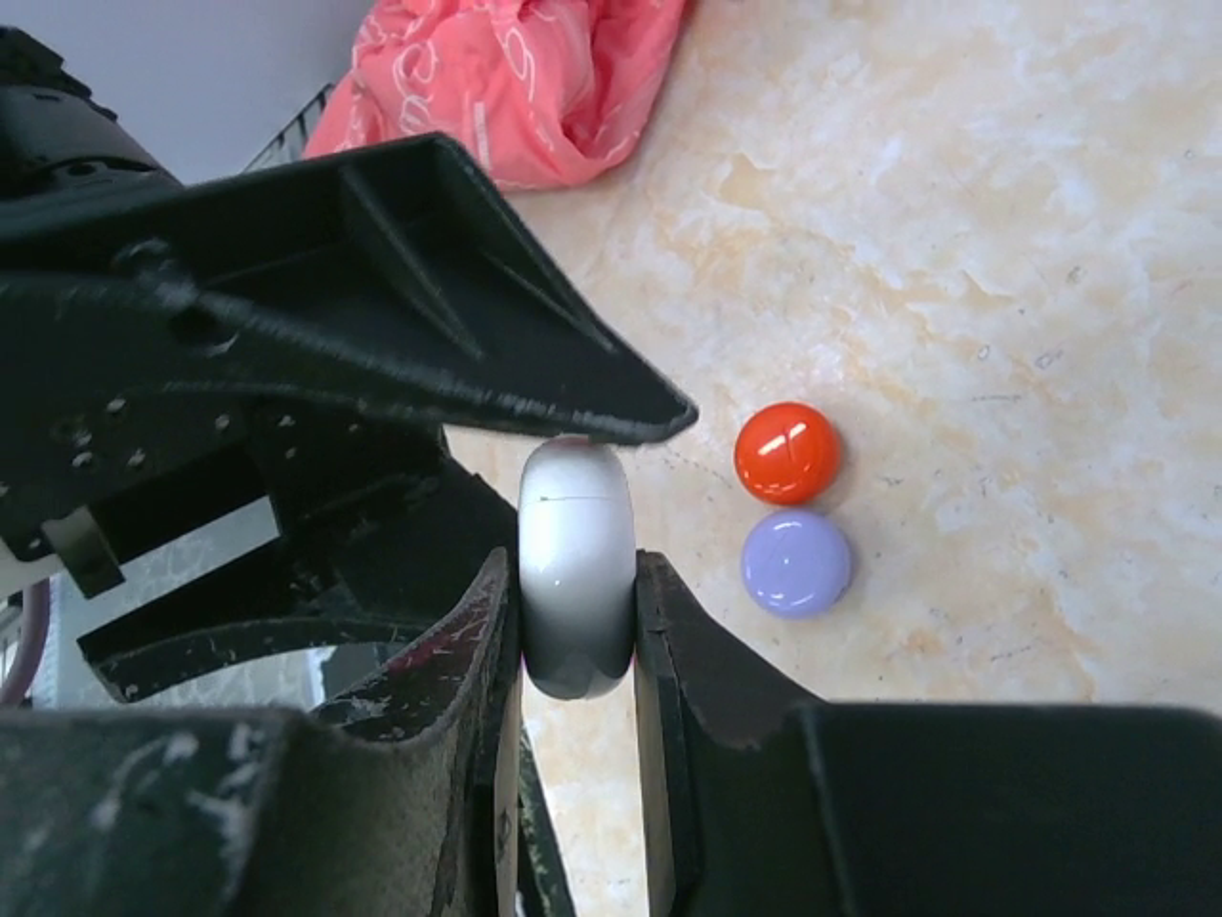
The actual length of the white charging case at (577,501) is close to 5 centimetres.
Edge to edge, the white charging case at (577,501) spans 2 centimetres.
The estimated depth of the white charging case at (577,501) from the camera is 12 centimetres.
